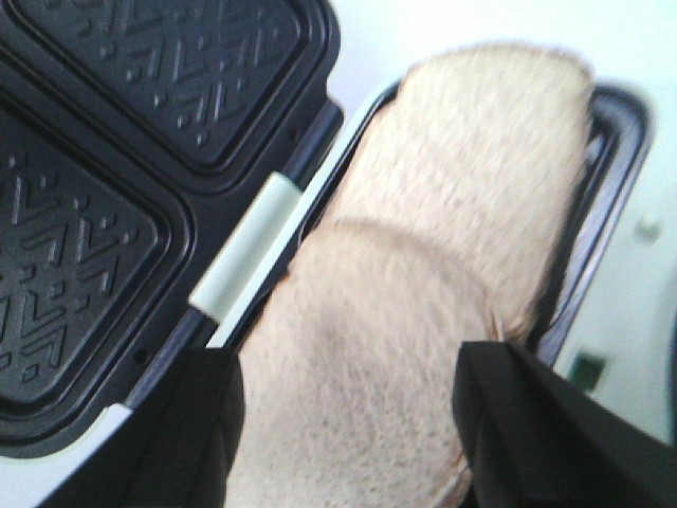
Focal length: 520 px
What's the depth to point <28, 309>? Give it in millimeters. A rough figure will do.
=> Around 204mm
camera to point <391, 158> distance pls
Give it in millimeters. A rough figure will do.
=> Around 243mm
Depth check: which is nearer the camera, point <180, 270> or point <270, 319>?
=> Point <270, 319>
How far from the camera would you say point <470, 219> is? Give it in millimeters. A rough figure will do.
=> Around 205mm
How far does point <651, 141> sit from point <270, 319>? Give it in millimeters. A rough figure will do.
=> Around 162mm
